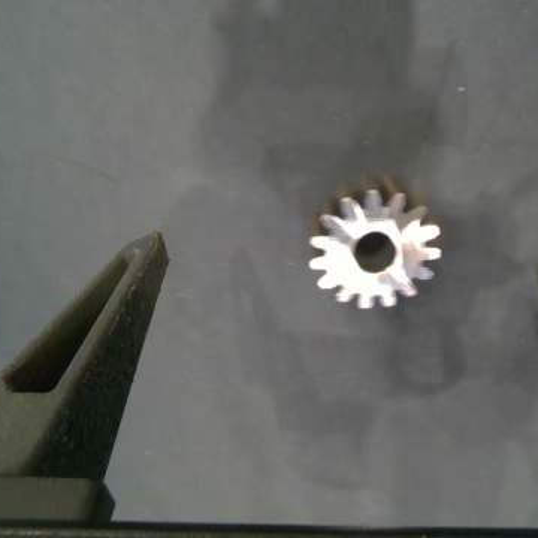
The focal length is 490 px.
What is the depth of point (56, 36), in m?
0.158
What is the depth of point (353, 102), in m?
0.167
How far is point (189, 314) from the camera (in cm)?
20.3
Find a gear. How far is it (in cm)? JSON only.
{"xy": [377, 253], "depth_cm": 18.6}
